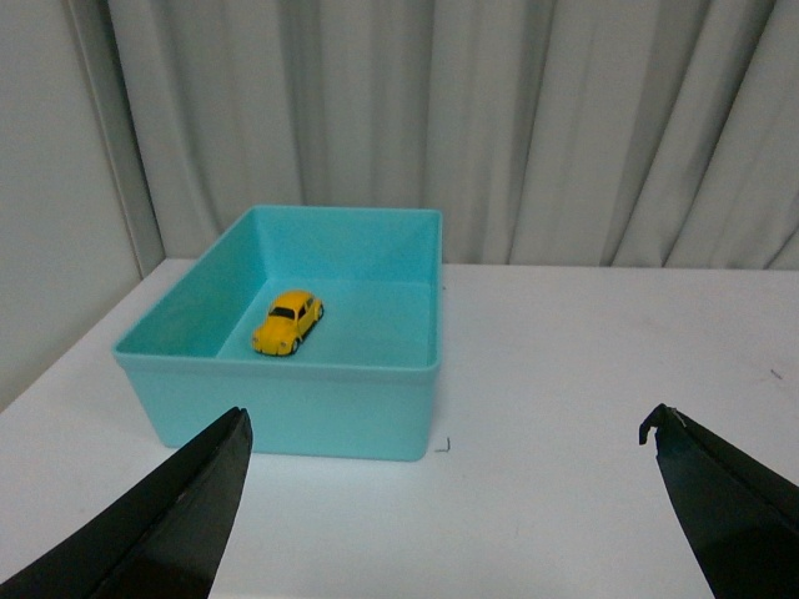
Before the grasp: does the beetle fit within a 0.96 inches grip aperture? Answer yes or no. No
wondering how long the beetle is
Answer in a sentence. In the real world, the longest dimension of the beetle is about 3.3 inches.
How far is the beetle from where the picture was taken? Answer in a sentence. Along the camera's viewing axis, the beetle is 20.1 inches out.
